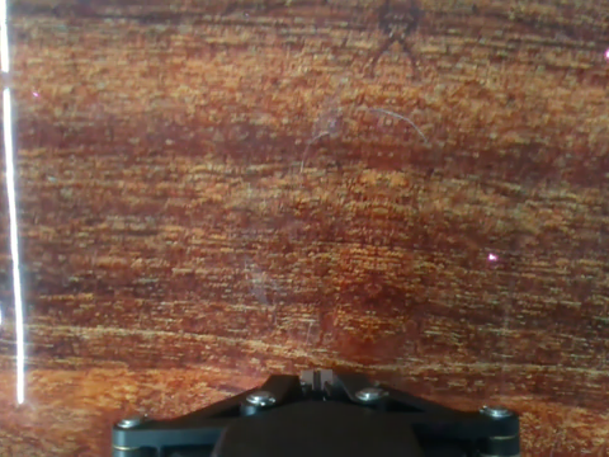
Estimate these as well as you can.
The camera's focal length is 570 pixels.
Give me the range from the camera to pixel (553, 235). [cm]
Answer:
25.0 centimetres
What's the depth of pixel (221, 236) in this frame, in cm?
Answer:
26.2 centimetres
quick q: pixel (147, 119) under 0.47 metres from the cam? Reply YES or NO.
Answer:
YES
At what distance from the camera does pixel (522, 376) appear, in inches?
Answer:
10.4 inches
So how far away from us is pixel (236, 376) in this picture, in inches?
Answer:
10.9 inches
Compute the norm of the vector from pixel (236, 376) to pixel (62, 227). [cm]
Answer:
10.6 centimetres
